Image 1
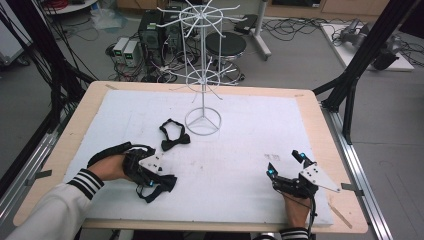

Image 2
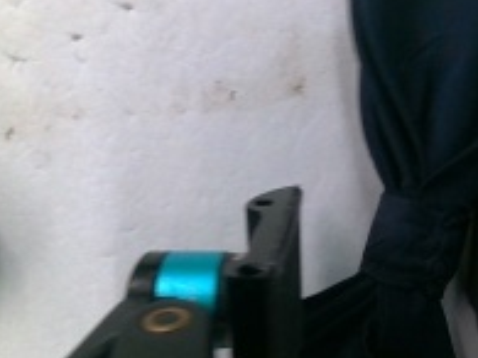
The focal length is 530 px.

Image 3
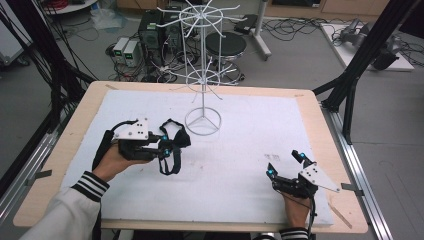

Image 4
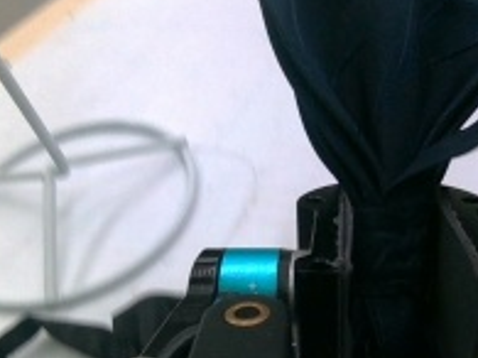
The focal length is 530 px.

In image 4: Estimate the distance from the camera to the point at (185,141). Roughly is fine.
approx. 33 cm
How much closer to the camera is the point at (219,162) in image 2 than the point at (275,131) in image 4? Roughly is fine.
20 cm
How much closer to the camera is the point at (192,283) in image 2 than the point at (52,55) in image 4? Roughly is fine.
37 cm
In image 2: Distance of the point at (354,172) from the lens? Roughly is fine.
approx. 11 cm
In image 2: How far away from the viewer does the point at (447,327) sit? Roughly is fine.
approx. 9 cm
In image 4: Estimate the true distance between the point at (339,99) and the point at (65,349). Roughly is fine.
approx. 20 cm
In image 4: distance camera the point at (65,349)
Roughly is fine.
approx. 25 cm
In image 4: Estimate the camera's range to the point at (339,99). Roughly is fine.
approx. 9 cm
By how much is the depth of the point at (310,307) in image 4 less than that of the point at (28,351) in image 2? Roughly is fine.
6 cm
